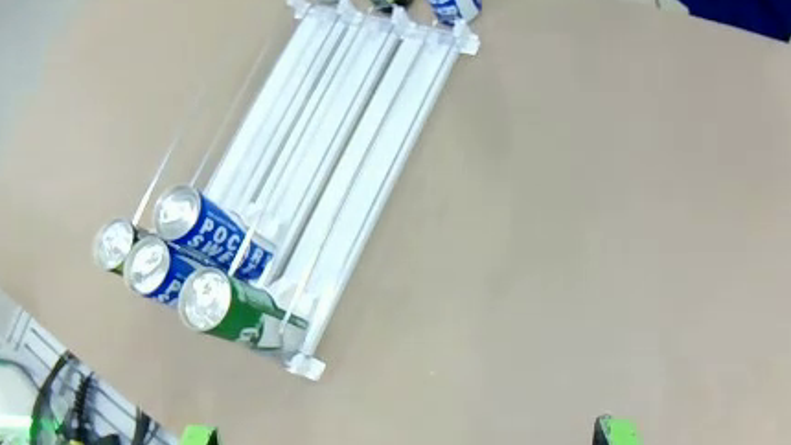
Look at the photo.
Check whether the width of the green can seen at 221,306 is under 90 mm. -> Yes.
